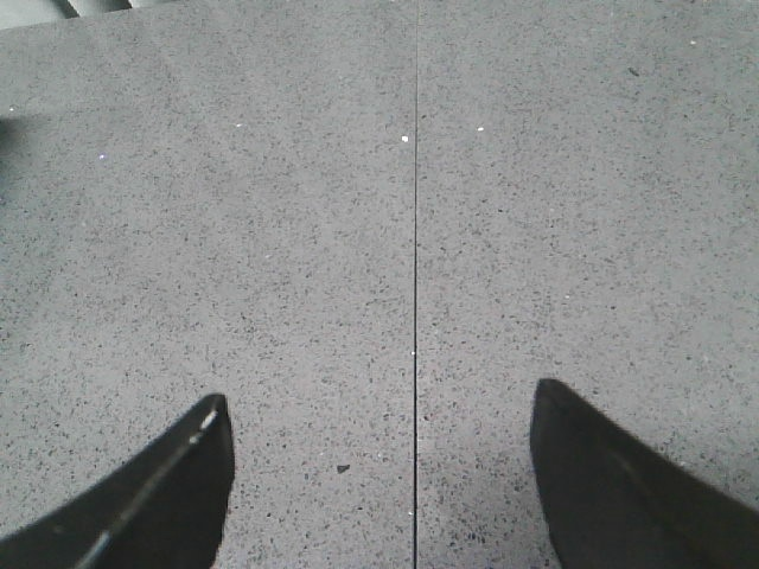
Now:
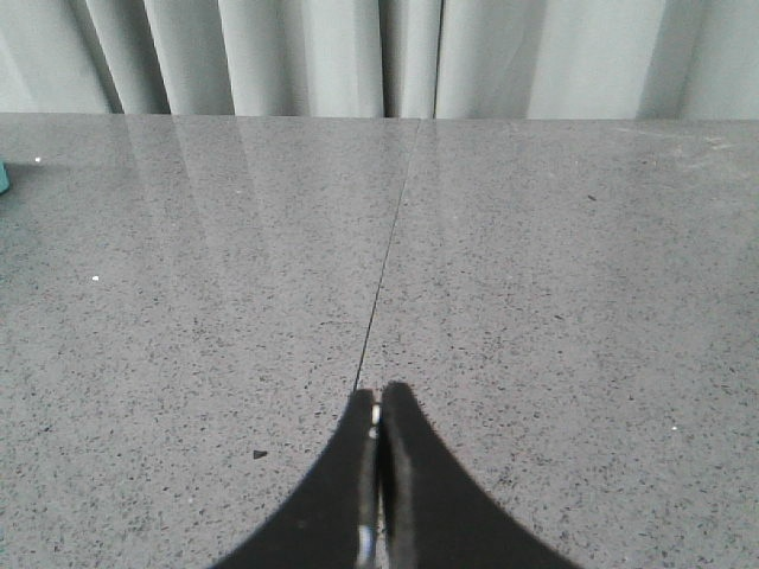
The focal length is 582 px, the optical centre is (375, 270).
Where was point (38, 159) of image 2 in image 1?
[11, 109]
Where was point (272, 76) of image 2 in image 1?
out of view
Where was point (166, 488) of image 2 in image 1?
[270, 514]
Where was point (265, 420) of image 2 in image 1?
[339, 429]
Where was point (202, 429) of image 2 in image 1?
[284, 446]
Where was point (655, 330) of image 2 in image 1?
[711, 264]
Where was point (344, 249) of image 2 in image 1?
[370, 196]
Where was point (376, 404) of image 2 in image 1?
on the gripper
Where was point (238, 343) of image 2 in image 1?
[292, 339]
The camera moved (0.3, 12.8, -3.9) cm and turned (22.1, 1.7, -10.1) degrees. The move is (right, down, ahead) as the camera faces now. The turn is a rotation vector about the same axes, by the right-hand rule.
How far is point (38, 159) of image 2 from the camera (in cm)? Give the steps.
In image 1: (11, 109)
Lens distortion: small
Without the rotation = (11, 109) rotated by (-22.1, -1.7, 10.1) degrees = (19, 275)
Disparity in y = 275 − 159 = 116 px
Pixels from centre = 275 − 270 = 5 px
Depth = (focal length × move down − pixels from centre × move ahead) / disparity = (582 × 12.8 − 5 × (-3.9)) / 116 = (7449.6 − (-19.5)) / 116 = 7469.1 / 116 = 64.4 cm
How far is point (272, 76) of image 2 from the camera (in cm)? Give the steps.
In image 1: out of view, so can't triangulate
Estimated depth ≈ 71.5 cm
